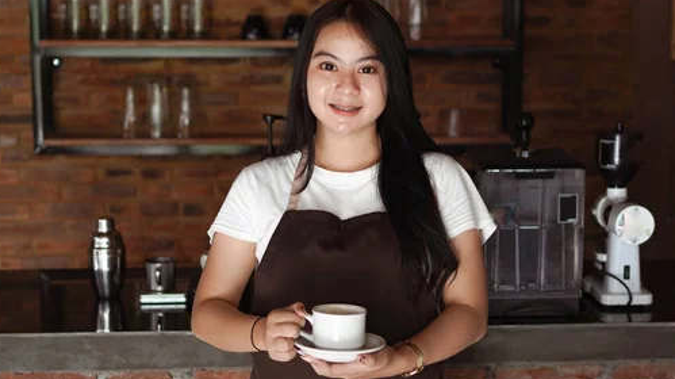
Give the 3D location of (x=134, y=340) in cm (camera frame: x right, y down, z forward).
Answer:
(-44, 33, 243)

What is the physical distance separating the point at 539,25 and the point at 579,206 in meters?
2.17

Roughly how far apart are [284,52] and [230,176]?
61 centimetres

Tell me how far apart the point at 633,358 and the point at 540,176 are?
47 cm

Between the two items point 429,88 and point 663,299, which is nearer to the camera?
point 663,299

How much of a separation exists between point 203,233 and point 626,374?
2.45m

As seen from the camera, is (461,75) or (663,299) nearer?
(663,299)

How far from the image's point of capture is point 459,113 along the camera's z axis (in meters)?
4.67

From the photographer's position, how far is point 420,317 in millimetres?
1999

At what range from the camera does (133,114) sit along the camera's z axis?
445 cm

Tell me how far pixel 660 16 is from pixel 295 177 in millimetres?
3063

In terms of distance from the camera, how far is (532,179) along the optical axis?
8.65 ft

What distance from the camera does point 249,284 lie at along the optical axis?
261cm

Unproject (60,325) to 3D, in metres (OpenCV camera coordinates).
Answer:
(-0.62, 0.31, 2.51)

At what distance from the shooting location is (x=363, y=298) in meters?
1.99

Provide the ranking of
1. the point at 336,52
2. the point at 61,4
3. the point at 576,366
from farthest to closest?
the point at 61,4, the point at 576,366, the point at 336,52

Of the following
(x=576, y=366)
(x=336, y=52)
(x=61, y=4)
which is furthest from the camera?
(x=61, y=4)

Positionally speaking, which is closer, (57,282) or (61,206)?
(57,282)

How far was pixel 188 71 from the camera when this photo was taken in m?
4.61

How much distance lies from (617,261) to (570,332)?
296 mm

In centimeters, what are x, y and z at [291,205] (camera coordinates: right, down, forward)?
(-8, 3, 200)

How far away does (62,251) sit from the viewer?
184 inches

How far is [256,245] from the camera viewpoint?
1997mm
